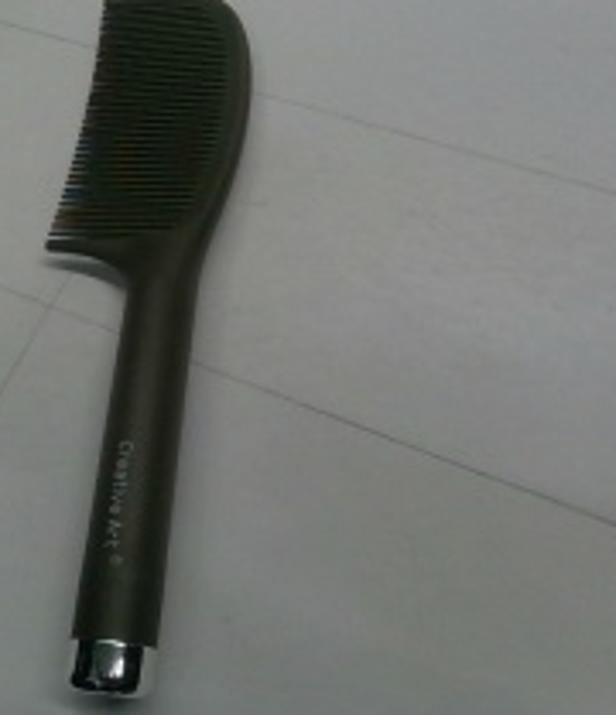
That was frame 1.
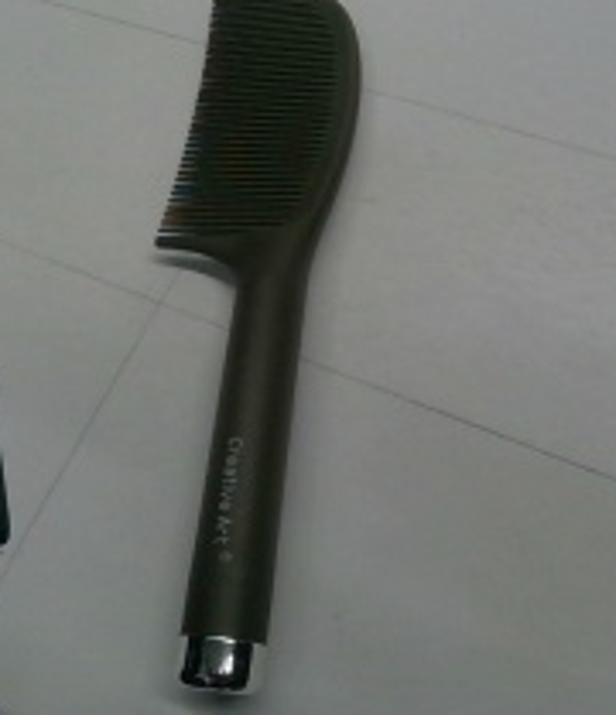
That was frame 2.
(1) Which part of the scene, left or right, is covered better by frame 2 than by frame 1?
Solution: Left.
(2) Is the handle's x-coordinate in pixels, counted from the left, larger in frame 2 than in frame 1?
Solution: Yes.
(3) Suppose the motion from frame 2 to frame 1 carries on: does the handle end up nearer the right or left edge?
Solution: Left.
